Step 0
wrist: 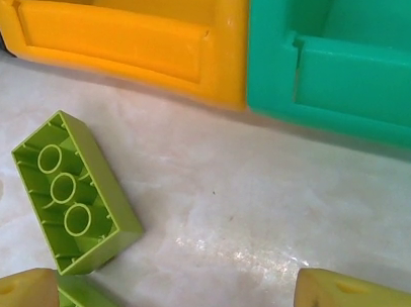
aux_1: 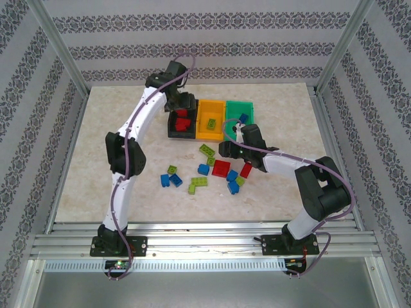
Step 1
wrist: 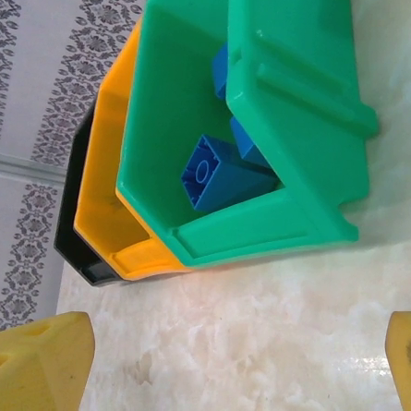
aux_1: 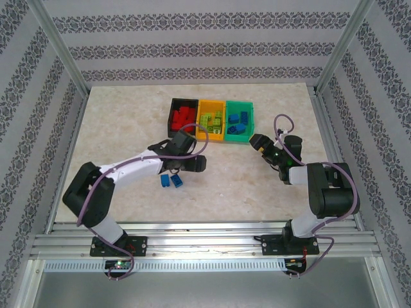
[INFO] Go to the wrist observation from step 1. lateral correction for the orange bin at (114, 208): left
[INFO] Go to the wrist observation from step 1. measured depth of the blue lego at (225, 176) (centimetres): 18.8
